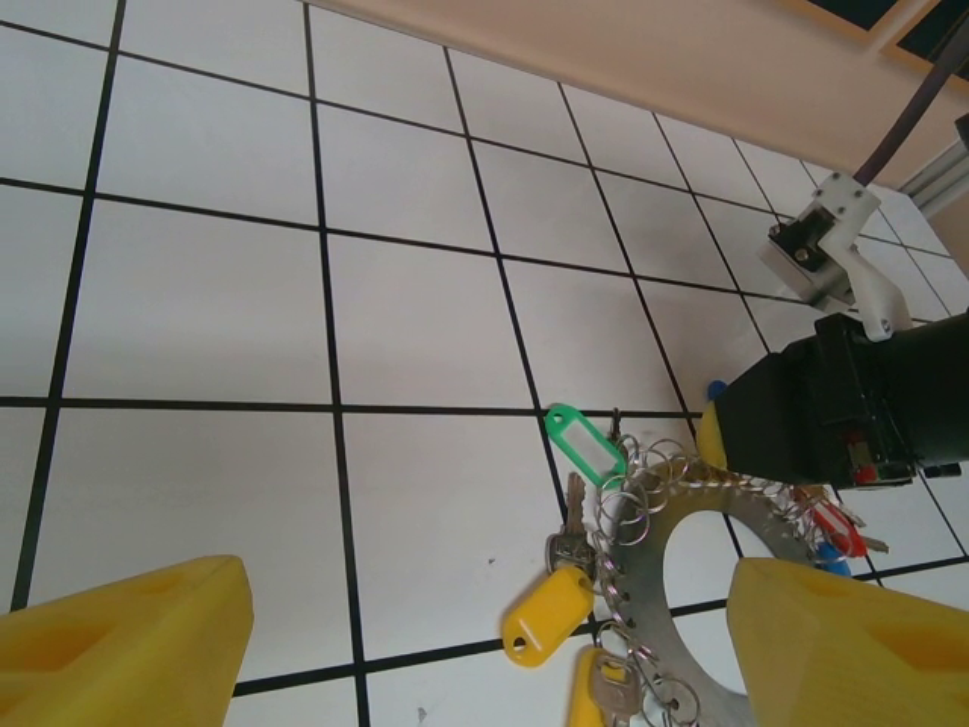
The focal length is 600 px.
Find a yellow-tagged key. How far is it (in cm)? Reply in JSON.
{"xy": [547, 614], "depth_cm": 23.9}
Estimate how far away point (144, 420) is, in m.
0.217
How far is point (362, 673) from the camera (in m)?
0.205
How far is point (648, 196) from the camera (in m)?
0.448
